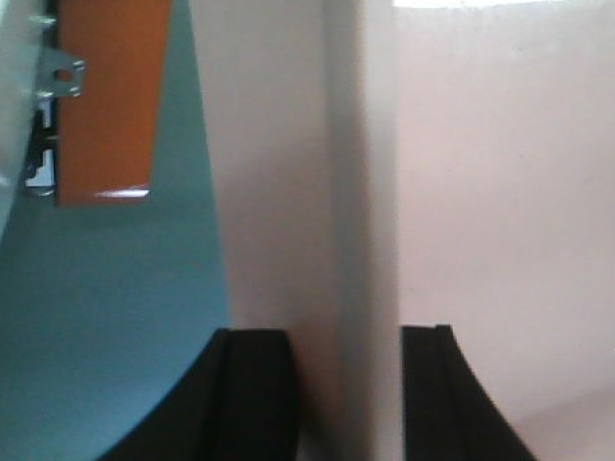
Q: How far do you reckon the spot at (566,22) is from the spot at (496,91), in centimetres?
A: 3.4
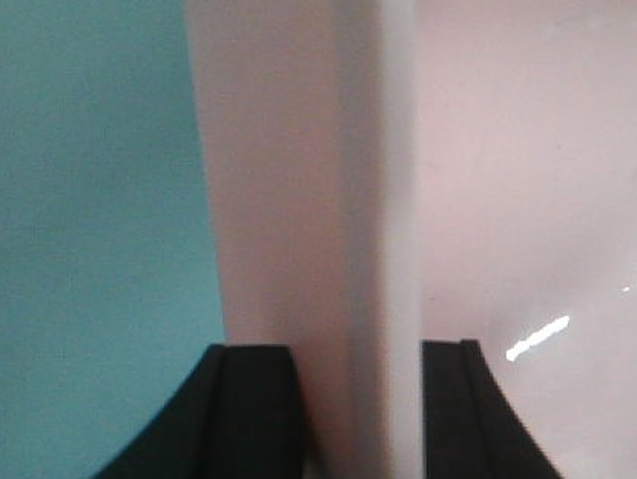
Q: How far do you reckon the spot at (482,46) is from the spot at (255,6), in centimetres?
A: 9.5
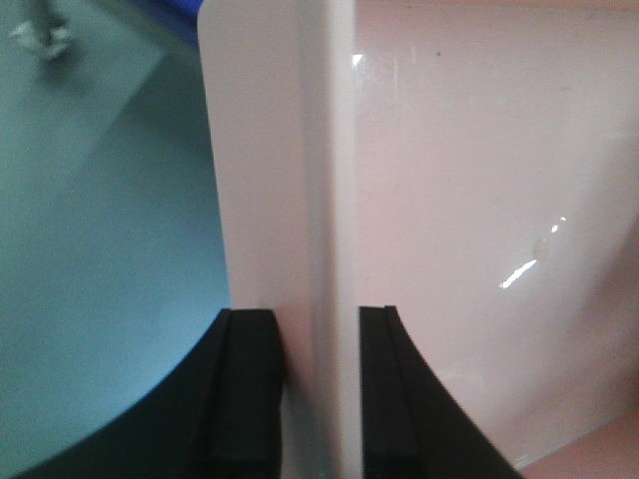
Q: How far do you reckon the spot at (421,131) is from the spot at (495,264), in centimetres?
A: 7.6
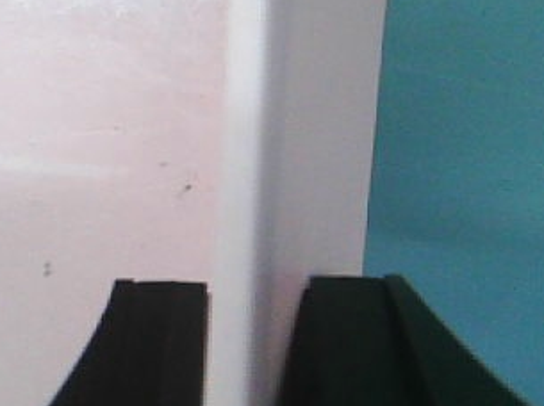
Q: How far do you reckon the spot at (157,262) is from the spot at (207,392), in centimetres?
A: 10.3
